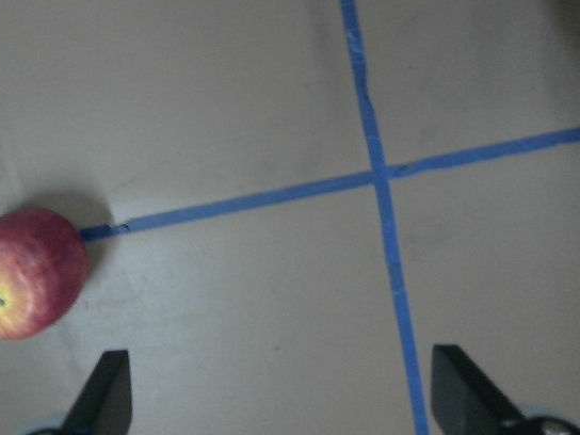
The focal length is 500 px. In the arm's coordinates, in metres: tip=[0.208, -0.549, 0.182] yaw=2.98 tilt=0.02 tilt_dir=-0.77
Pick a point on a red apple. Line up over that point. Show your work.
Red apple: pixel (17, 274)
Where the gripper would land: (264, 236)
Gap right in the image ~ -0.144 m
Gap up in the image ~ -0.006 m
Image right, in the arm's axes = (cos(yaw), sin(yaw)) = (cos(2.98), sin(2.98)) = (-0.987, 0.161)
Image up, in the arm's axes = (-sin(yaw), cos(yaw)) = (-0.161, -0.987)
Move = gap right * image right + gap up * image up = -0.144 * (-0.987, 0.161) + (-0.006) * (-0.161, -0.987) = (0.143, -0.017) m
Goal = tip + move = (0.208, -0.549) + (0.143, -0.017) = (0.351, -0.566) m
Distance to move = sqrt(0.143**2 + (-0.017)**2) = 0.144 m
Lined up to begin with (within 0.02 m)? 0.144 >= 0.02, so no
